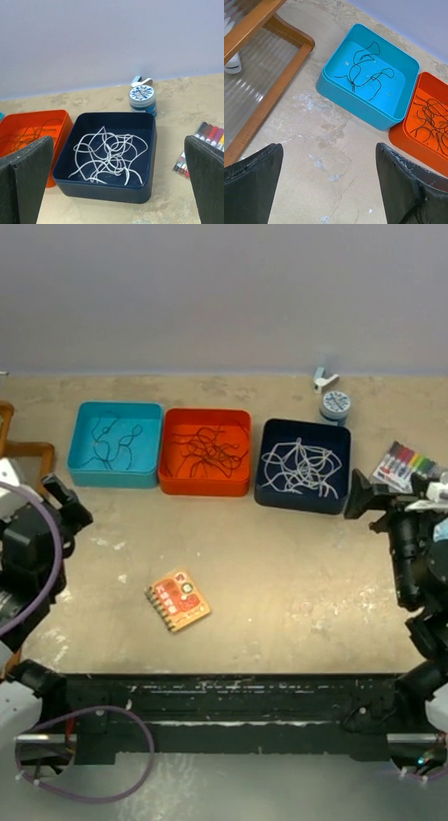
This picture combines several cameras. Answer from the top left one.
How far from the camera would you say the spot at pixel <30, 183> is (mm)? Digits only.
113

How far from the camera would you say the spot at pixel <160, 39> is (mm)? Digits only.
595

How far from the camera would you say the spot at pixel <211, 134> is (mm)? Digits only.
463

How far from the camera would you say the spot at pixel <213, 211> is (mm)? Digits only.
101

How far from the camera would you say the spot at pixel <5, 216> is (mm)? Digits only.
89

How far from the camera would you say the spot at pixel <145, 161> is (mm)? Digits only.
458

